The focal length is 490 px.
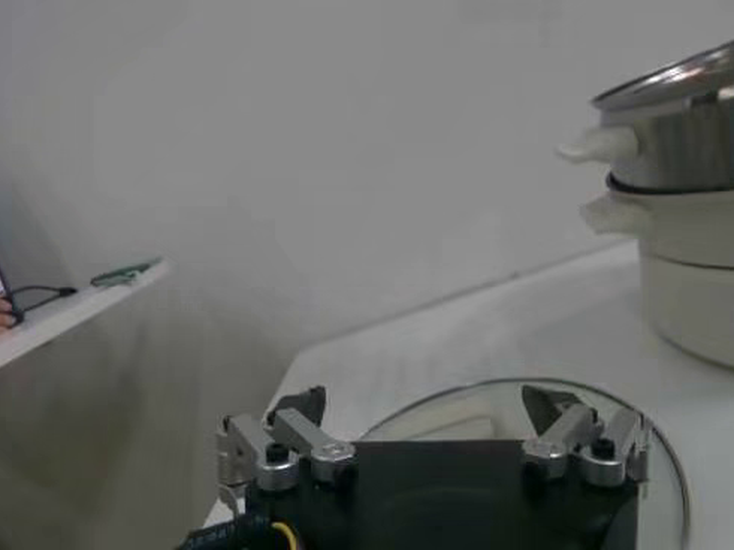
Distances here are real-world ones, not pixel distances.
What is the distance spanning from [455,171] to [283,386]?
0.379m

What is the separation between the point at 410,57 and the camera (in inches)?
25.54

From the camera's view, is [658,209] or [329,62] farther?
[329,62]

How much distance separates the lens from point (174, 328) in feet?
2.676

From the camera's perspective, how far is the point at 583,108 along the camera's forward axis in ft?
2.091

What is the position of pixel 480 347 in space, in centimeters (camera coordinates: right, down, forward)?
(13.1, 8.3, 55.3)

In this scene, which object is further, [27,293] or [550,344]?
[27,293]

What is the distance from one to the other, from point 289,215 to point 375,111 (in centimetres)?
19.6

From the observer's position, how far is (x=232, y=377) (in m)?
0.829

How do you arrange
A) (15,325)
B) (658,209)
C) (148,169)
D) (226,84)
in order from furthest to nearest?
(148,169), (226,84), (15,325), (658,209)

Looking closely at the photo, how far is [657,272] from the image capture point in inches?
15.30

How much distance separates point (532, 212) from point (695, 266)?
13.93 inches

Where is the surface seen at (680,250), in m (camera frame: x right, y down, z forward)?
(0.234, -0.018, 0.348)

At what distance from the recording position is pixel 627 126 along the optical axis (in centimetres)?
34.9

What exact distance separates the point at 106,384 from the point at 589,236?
822 mm

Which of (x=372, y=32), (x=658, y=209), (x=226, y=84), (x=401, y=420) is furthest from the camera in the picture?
(x=226, y=84)

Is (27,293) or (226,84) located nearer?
(226,84)

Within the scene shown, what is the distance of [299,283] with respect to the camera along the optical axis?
2.508ft

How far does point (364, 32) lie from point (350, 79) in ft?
0.203

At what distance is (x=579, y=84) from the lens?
2.066ft

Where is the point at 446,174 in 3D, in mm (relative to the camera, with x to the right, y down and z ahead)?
(113, -142, 687)

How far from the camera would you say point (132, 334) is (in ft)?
2.723

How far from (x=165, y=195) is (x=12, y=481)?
658mm
